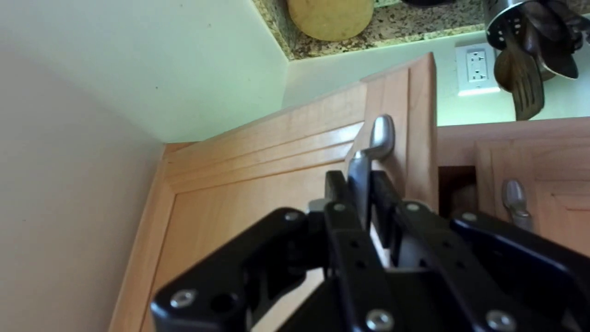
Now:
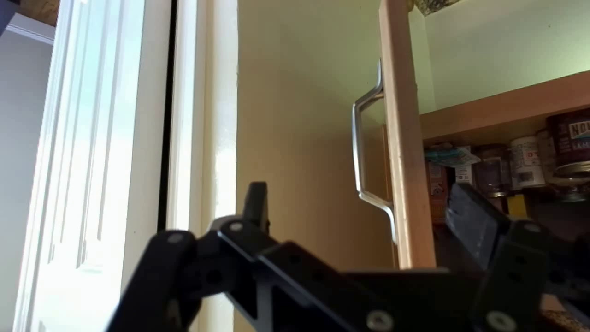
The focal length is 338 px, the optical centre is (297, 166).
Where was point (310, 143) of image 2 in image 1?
out of view
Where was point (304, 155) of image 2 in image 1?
out of view
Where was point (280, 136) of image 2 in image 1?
out of view
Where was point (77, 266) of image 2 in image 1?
out of view
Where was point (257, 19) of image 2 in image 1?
out of view
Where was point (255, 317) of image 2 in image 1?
on the gripper
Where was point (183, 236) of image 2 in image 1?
on the gripper
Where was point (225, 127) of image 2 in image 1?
out of view
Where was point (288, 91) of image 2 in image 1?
out of view
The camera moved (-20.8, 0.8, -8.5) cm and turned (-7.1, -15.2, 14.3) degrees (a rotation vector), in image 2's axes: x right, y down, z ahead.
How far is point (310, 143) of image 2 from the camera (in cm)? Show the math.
Match in image 1: out of view, so can't triangulate
Depth by eye: about 41.4 cm
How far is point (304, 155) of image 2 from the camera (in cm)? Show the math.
Match in image 1: out of view, so can't triangulate
Depth by eye: about 40.2 cm
